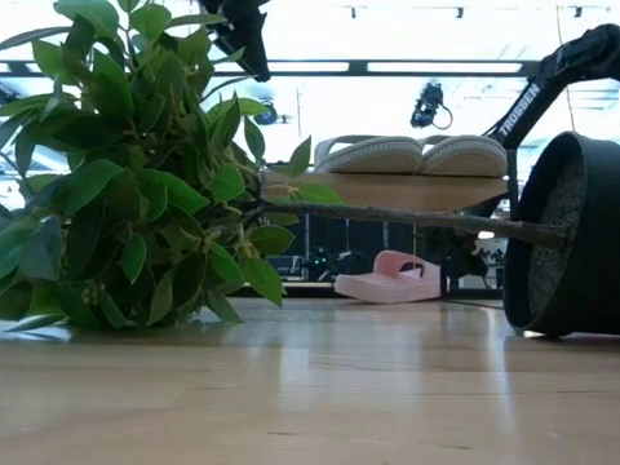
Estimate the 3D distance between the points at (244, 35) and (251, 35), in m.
0.008
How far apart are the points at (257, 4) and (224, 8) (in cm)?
3.5
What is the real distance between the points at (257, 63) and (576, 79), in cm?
48.0
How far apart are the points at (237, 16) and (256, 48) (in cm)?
7.8
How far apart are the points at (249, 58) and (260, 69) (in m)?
0.018
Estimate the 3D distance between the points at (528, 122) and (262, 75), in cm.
44.6
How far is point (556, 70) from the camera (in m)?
0.617
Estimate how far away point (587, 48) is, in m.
0.557
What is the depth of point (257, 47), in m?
0.505
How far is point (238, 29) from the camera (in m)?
0.471
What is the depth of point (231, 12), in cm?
42.5
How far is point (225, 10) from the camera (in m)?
0.423
